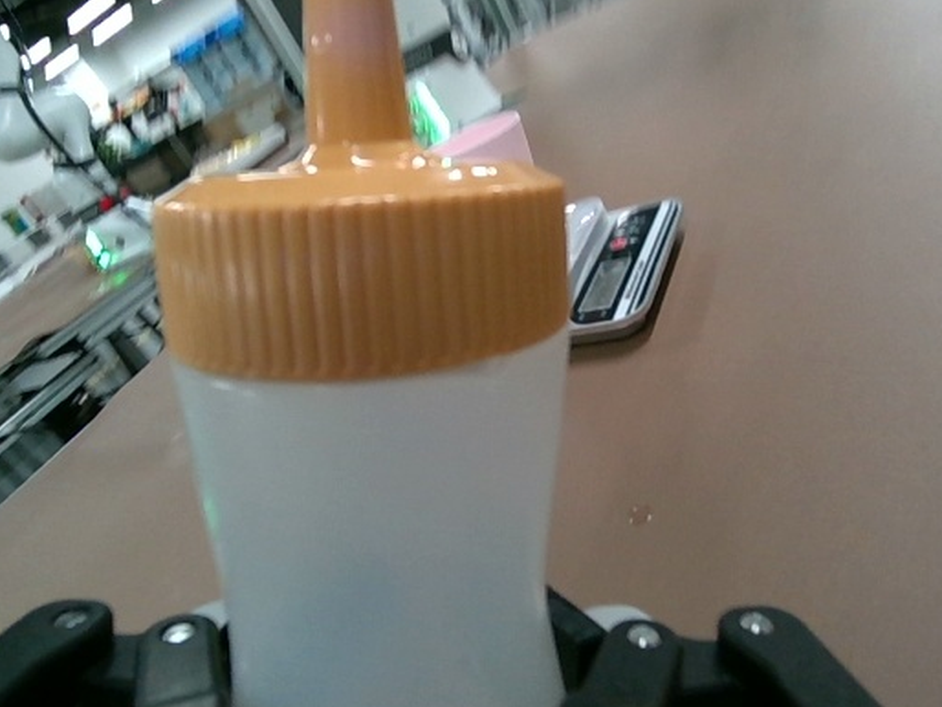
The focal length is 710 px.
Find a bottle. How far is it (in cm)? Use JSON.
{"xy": [365, 295], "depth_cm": 7.1}
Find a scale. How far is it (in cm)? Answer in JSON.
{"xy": [618, 250], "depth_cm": 47.9}
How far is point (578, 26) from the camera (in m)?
1.439
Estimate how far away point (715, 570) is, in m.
0.268
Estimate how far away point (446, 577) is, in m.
0.084
